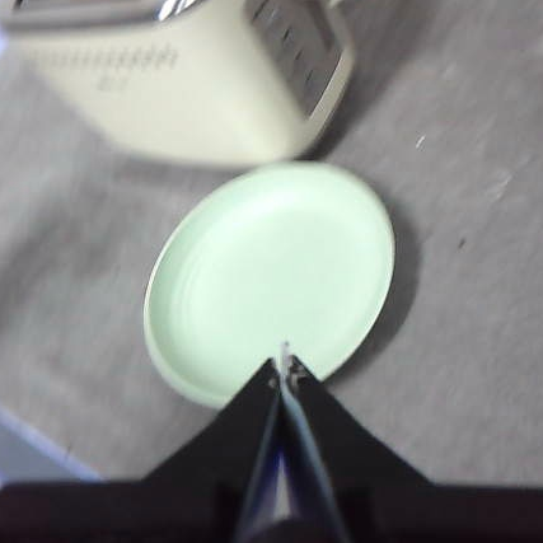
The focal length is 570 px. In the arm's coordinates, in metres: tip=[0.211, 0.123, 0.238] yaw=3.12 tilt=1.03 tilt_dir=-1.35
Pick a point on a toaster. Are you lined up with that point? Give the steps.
Toaster: at (218, 65)
Spot straight below the gripper: (435, 542)
Gap right in the image ~ -0.084 m
Gap up in the image ~ 0.275 m
Image right, in the arm's axes = (cos(yaw), sin(yaw)) = (cos(3.12), sin(3.12)) = (-1.000, 0.022)
Image up, in the arm's axes = (-sin(yaw), cos(yaw)) = (-0.022, -1.000)
Move = gap right * image right + gap up * image up = -0.084 * (-1.000, 0.022) + 0.275 * (-0.022, -1.000) = (0.078, -0.277) m
Target = tip + move = (0.211, 0.123) + (0.078, -0.277) = (0.289, -0.154) m
Length of the move = sqrt(0.078**2 + (-0.277)**2) = 0.288 m
Lined up (within 0.02 m)? 0.288 >= 0.02, so no
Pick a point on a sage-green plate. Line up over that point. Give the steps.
Sage-green plate: at (282, 257)
Spot straight below the gripper: (435, 542)
Gap right in the image ~ -0.085 m
Gap up in the image ~ 0.202 m
Image right, in the arm's axes = (cos(yaw), sin(yaw)) = (cos(3.12), sin(3.12)) = (-1.000, 0.022)
Image up, in the arm's axes = (-sin(yaw), cos(yaw)) = (-0.022, -1.000)
Move = gap right * image right + gap up * image up = -0.085 * (-1.000, 0.022) + 0.202 * (-0.022, -1.000) = (0.081, -0.204) m
Target = tip + move = (0.211, 0.123) + (0.081, -0.204) = (0.292, -0.081) m
Length of the move = sqrt(0.081**2 + (-0.204)**2) = 0.219 m
Lined up already (within 0.02 m)? 0.219 >= 0.02, so no
